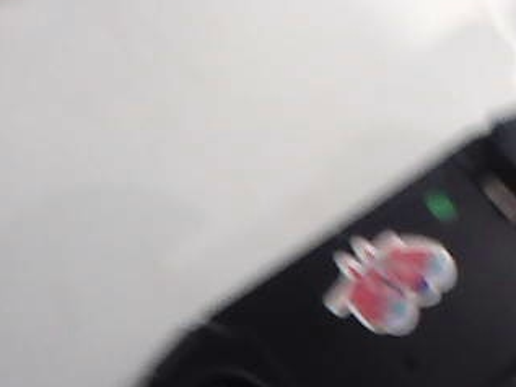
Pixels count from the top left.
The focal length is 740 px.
Would a 8.2 centimetres slot accommodate the reddish sticker widthwise? (Y/N)
=> Y
Could you estimate how far the reddish sticker is from the camera, in cm? No need to be exact.
=> 27
